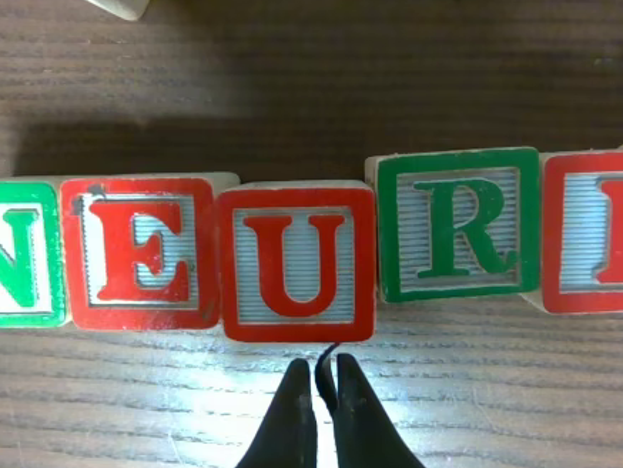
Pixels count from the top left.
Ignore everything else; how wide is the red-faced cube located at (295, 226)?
around 0.029 m
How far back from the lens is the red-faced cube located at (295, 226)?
around 0.087 m
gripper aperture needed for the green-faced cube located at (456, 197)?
around 0.029 m
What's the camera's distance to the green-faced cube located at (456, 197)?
around 0.085 m
